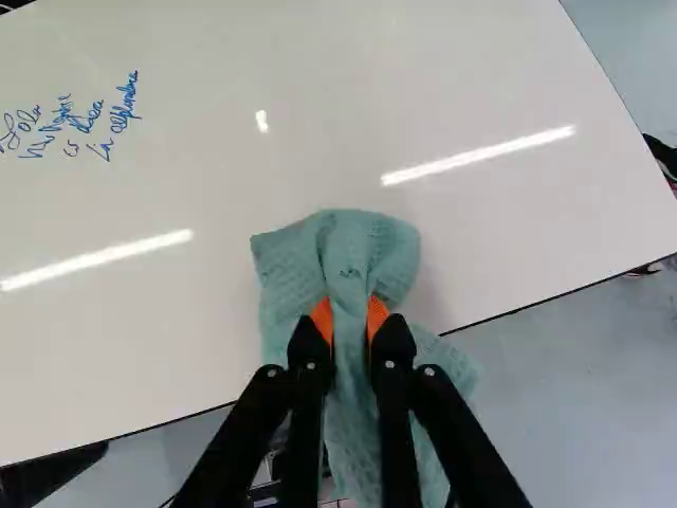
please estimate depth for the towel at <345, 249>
0.184 metres
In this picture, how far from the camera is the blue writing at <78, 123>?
0.279 metres
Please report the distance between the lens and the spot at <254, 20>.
0.305 metres
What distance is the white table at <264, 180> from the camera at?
0.267 metres
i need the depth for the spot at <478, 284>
0.249 metres
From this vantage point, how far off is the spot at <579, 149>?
0.273 metres
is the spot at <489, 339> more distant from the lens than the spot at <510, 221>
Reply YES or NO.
YES
